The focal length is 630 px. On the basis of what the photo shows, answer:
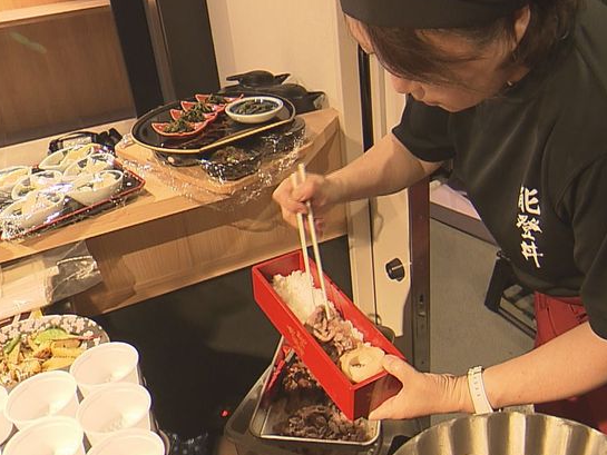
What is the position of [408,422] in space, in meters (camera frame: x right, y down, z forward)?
(0.32, 0.59, 1.90)

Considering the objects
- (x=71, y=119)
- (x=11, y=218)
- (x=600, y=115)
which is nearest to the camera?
(x=600, y=115)

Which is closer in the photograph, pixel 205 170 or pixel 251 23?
pixel 205 170

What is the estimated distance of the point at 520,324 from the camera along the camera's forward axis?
2923 millimetres

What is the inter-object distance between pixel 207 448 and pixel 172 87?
1799 millimetres

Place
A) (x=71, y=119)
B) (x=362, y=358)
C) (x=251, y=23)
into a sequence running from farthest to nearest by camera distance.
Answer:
(x=71, y=119), (x=251, y=23), (x=362, y=358)

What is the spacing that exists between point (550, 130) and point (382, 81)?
1067 mm

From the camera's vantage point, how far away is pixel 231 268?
219 cm

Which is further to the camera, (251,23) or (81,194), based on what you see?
(251,23)

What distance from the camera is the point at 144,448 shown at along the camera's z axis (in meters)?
1.00

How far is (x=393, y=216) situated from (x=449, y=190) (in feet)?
6.92

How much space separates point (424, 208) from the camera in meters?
1.97

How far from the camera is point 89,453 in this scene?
0.98 metres

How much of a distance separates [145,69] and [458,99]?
368 centimetres

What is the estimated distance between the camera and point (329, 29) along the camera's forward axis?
1948mm

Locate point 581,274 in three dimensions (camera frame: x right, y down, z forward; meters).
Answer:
(0.53, 0.09, 1.15)

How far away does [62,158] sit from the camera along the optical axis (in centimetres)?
204

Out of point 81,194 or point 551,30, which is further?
point 81,194

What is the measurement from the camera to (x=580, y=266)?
995mm

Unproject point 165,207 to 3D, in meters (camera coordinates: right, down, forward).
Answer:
(-0.38, -0.06, 1.87)

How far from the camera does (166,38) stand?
121 inches

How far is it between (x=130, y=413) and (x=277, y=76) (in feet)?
5.23

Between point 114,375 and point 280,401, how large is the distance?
593 millimetres
